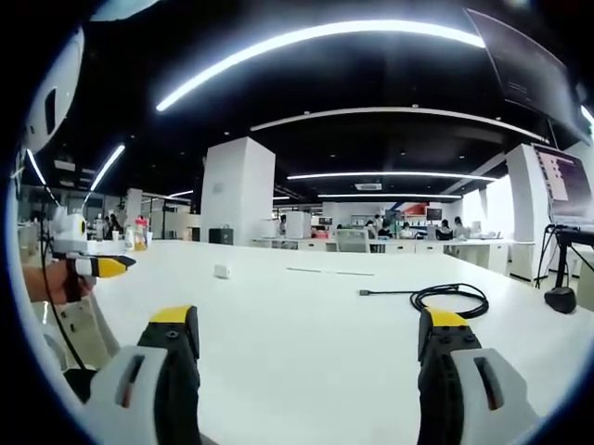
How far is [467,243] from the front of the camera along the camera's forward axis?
2.171 metres

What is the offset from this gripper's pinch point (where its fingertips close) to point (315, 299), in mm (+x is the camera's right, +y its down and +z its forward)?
(2, 89, 236)

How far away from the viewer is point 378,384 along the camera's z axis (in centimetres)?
12.2

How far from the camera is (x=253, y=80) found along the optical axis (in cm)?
195.6

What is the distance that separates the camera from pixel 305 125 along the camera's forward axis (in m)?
3.133

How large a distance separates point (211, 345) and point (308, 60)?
100.69 inches

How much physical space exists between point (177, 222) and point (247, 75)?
215.47 inches

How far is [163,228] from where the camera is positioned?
17.931 ft

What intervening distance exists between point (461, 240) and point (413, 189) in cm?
334.9

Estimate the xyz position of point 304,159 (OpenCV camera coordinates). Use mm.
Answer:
(-86, -1593, 4545)

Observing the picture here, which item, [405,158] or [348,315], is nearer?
[348,315]

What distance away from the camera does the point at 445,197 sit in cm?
518.3

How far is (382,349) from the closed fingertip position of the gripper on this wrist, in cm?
12.4

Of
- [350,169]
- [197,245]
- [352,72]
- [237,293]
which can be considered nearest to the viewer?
[237,293]

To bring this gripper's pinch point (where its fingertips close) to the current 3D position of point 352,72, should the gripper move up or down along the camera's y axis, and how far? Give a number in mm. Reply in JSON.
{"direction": "up", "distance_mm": 1949}

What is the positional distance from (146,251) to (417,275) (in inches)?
49.71

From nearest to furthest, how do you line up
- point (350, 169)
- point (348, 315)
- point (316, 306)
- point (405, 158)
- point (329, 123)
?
point (348, 315) < point (316, 306) < point (329, 123) < point (405, 158) < point (350, 169)

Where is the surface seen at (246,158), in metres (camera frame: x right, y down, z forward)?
(-1.104, -1.193, 3.226)

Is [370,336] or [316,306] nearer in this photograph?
[370,336]

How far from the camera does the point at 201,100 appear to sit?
216.5 centimetres

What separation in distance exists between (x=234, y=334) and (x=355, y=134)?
3.781 m

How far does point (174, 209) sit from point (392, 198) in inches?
281.53

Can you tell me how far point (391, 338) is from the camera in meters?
0.201

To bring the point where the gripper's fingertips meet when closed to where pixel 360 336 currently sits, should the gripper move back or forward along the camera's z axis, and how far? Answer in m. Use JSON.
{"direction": "forward", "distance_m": 0.088}

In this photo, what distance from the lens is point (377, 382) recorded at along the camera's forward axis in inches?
4.92

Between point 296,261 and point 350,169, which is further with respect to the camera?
point 350,169

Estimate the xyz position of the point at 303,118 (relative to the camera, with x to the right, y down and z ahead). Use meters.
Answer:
(-0.072, -1.704, 2.766)
